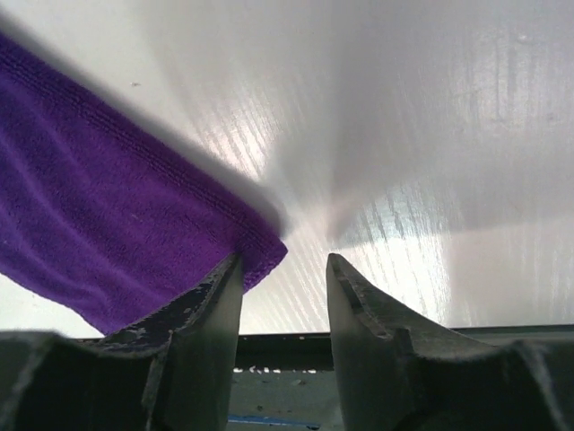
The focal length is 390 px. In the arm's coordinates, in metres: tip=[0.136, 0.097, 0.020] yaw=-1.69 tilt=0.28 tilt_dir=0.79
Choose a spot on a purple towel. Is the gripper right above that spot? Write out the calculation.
Purple towel: at (46, 186)
Spot straight below the gripper: (289, 242)
Gap right in the picture ≈ -0.105 m
Gap up in the picture ≈ 0.013 m
Picture right, in the arm's axes = (cos(yaw), sin(yaw)) = (cos(-1.69), sin(-1.69)) = (-0.119, -0.993)
Picture up, in the arm's axes = (-sin(yaw), cos(yaw)) = (0.993, -0.119)
Move = gap right · picture right + gap up · picture up = -0.105 · (-0.119, -0.993) + 0.013 · (0.993, -0.119) = (0.025, 0.103) m
New position = tip + move = (0.136, 0.097) + (0.025, 0.103) = (0.161, 0.200) m
Length of the move = √(0.025² + 0.103²) = 0.106 m
Lined up (within 0.02 m)? 0.106 ≥ 0.02, so no
